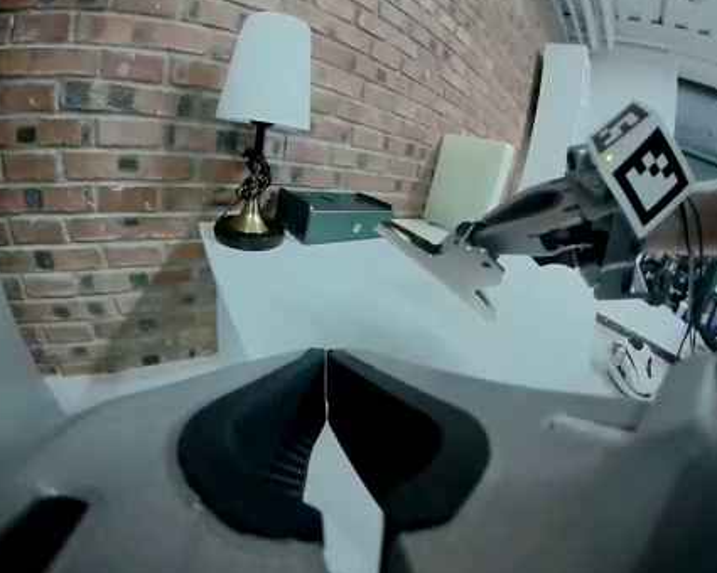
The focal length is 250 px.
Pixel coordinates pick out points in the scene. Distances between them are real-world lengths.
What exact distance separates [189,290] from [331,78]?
58.5 centimetres

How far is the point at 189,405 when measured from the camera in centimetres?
6.5

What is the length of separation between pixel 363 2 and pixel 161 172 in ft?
1.99

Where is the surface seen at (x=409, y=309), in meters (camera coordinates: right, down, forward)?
(0.072, 0.033, 0.372)

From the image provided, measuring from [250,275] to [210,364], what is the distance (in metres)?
0.45

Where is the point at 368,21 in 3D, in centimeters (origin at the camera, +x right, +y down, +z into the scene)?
(4.7, -62.2, 40.5)

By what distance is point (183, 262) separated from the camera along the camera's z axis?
0.46 metres

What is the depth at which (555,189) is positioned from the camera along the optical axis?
21.2 centimetres

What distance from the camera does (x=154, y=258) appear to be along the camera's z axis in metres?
0.42

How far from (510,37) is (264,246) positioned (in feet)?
4.87

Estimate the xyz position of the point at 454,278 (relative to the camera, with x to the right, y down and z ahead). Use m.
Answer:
(0.097, -0.006, 0.255)

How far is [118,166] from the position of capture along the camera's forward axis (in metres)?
0.29

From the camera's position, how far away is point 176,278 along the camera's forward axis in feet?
1.54

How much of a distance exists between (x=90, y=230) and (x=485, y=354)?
660mm

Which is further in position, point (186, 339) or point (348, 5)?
point (186, 339)

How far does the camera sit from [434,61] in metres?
0.59

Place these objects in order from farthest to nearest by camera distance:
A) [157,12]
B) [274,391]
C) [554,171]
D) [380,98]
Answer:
[554,171] → [380,98] → [157,12] → [274,391]

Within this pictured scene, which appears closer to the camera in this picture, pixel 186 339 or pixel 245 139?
pixel 245 139

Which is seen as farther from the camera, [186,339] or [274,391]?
[186,339]

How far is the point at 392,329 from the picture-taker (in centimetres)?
32.4

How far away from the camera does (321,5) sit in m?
0.33

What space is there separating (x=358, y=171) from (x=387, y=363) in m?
0.63

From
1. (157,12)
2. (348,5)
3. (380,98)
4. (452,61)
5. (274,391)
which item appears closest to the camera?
(274,391)
